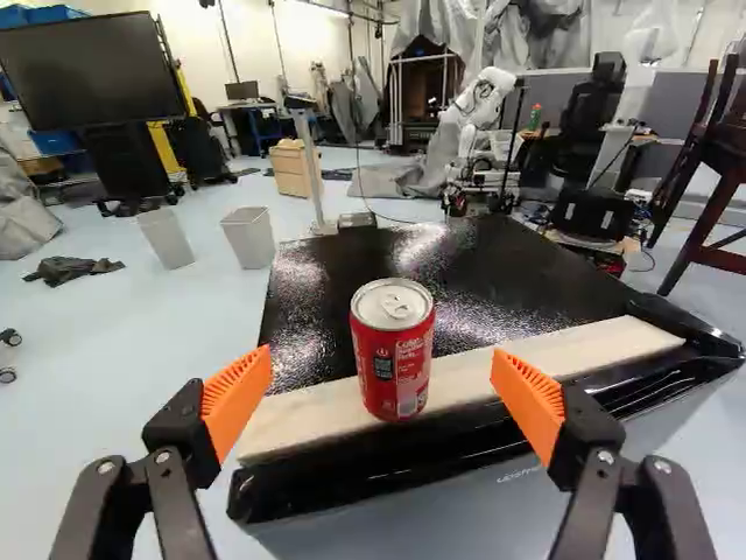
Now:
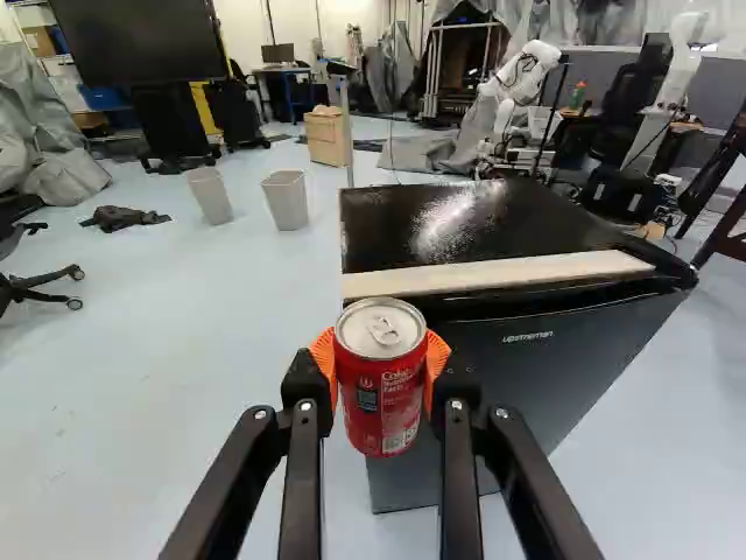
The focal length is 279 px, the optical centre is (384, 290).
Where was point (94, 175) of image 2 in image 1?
[44, 223]
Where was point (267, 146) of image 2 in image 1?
[234, 181]
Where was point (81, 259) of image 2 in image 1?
[19, 321]
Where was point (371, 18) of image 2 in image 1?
[333, 54]
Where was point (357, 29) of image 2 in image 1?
[320, 66]
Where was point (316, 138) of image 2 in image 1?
[283, 171]
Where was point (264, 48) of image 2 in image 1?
[227, 86]
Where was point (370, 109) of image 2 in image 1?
[337, 139]
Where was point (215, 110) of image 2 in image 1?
[177, 148]
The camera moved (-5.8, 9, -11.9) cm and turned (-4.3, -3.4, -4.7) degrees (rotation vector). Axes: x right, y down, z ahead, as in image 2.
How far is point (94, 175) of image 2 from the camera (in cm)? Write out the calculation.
Match in image 1: (44, 223)
Lens distortion: too large to triangulate
Estimated depth ~ 305.5 cm
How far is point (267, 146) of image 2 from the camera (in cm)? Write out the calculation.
Match in image 1: (234, 181)
Lens distortion: small
Corrected for the turn = (234, 181) rotated by (4.3, 3.4, 4.7) degrees = (260, 148)
Shift in x = 260 - 267 = -7 px, too small to triangulate
Estimated depth ~ 460.8 cm
